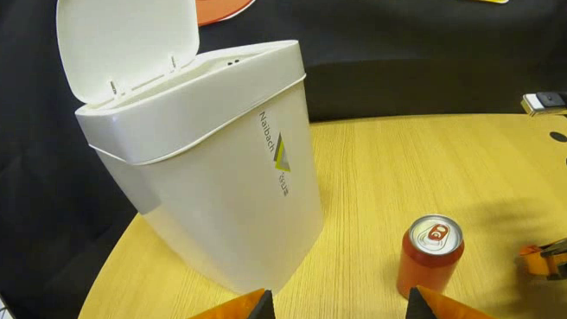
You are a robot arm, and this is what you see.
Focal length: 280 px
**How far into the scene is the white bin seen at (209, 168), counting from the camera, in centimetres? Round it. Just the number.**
20

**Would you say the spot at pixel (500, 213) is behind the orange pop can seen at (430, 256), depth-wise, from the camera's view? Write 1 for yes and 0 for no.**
1

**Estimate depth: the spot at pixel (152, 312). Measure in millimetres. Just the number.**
296

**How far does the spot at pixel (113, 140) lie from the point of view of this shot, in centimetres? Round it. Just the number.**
18

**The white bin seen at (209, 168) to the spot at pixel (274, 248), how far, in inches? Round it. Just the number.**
5

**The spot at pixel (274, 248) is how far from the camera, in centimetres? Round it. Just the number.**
28

